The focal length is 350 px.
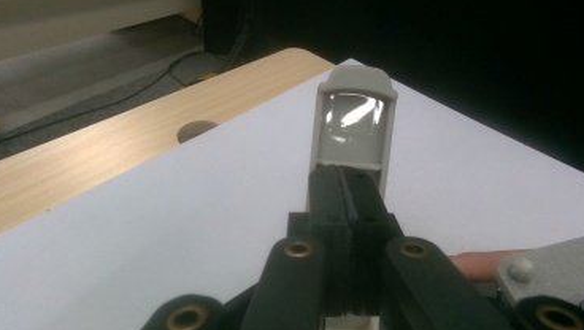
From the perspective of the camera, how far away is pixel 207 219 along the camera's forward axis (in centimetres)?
27.2

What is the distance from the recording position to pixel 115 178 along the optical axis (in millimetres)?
292

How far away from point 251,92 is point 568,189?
37.0 centimetres

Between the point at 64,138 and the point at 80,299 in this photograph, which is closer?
the point at 80,299

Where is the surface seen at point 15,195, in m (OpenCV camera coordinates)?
(-0.234, 0.026, 0.297)

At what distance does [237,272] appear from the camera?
24.3 centimetres

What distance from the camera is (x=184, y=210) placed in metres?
0.276

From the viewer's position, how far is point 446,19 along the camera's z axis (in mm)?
705

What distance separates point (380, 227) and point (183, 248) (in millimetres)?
204

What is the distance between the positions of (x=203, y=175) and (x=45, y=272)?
5.12 inches

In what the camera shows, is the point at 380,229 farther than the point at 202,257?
No

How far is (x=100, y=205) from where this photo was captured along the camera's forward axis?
0.890 ft

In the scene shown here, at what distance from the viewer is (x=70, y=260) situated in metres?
0.236

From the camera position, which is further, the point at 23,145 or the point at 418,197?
the point at 23,145

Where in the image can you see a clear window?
(351, 116)

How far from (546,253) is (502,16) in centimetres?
69.7

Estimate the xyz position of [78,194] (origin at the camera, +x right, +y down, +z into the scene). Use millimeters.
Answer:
(-186, 26, 304)

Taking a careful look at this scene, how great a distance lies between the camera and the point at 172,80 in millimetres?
1591
